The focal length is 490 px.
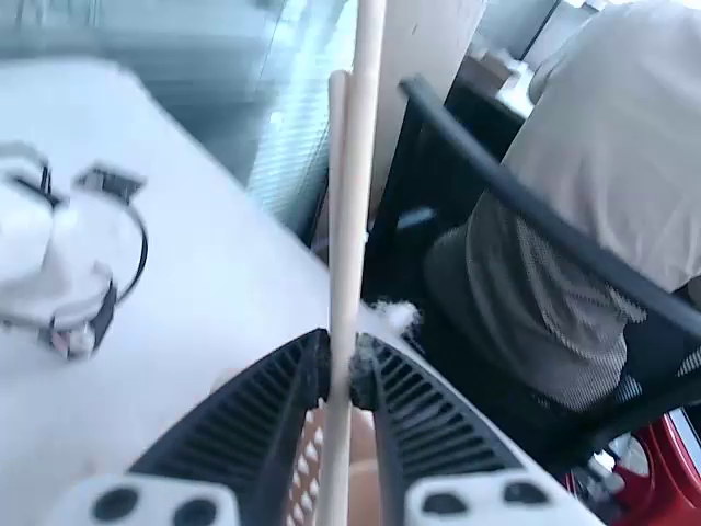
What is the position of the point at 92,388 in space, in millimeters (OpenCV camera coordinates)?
(-204, 95, 376)

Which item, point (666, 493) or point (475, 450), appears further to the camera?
point (666, 493)

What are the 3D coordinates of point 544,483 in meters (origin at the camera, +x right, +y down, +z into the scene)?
(0.029, 0.034, 0.078)

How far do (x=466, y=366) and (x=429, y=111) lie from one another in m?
0.413

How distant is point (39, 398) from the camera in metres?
0.355

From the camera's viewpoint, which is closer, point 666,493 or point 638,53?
point 638,53

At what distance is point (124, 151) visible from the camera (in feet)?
1.896

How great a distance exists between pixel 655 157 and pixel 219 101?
72.8 centimetres

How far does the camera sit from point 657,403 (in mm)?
601

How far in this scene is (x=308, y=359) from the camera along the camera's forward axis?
0.385 feet

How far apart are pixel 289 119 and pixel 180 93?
0.280 m

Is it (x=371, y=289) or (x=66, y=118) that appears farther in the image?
(x=371, y=289)

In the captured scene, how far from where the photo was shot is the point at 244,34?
88.5cm

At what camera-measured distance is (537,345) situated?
688 mm

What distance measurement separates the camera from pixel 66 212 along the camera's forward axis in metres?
0.261

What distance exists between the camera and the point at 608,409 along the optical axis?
670 mm

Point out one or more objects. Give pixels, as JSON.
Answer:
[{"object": "black mesh chair", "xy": [544, 220]}]

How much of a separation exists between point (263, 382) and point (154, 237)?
44.6cm
